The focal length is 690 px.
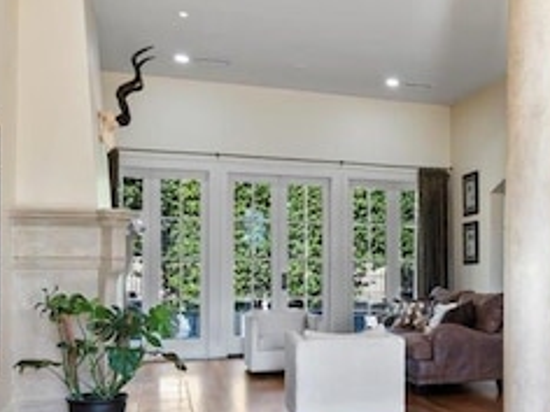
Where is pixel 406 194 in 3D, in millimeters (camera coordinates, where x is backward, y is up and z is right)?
(-9697, 165, 1886)

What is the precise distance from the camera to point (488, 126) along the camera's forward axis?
8.51 metres

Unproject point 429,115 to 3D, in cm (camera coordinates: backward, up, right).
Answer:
(-971, 129, 222)

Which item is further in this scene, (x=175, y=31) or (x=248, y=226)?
(x=248, y=226)

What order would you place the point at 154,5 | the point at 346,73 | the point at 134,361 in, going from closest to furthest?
the point at 134,361, the point at 154,5, the point at 346,73

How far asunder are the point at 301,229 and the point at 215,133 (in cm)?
164

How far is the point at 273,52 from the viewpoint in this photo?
783 cm

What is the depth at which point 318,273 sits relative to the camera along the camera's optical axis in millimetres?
9435

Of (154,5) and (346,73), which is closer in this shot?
(154,5)

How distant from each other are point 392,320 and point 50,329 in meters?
4.00

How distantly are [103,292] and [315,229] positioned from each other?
4.36m

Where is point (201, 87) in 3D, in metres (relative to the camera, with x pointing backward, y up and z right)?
(-9.25, 1.46, -0.83)

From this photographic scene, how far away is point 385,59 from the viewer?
775 centimetres

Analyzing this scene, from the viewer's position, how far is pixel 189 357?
358 inches

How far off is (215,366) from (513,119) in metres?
6.14

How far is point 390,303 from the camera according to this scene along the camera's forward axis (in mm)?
9078

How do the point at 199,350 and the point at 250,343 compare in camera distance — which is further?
the point at 199,350

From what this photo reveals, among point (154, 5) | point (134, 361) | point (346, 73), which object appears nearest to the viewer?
point (134, 361)

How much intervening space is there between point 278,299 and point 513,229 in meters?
6.68

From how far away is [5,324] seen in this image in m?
5.16

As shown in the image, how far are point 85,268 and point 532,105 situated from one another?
11.8 feet

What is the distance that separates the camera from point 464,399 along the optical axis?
572 centimetres

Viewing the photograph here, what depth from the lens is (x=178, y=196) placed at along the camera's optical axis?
30.6 feet
